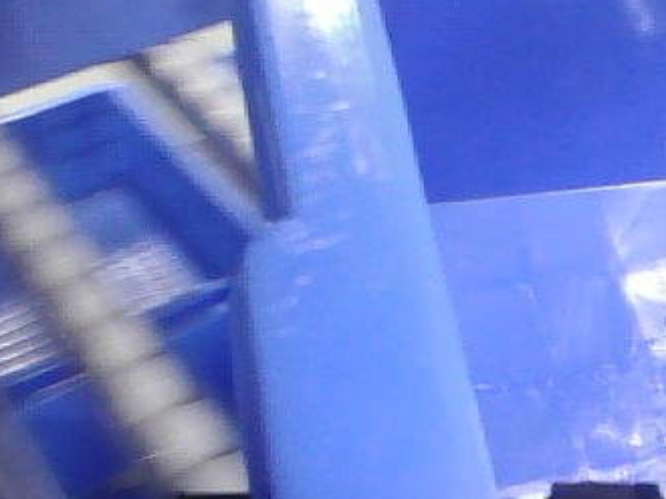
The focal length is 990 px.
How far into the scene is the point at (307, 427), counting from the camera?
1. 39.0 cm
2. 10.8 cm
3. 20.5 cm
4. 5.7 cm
2

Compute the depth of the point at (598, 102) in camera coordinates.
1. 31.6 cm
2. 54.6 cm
1

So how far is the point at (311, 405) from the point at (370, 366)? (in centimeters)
0.9 cm

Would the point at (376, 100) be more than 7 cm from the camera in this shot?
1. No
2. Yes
2

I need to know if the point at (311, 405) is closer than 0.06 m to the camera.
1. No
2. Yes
1

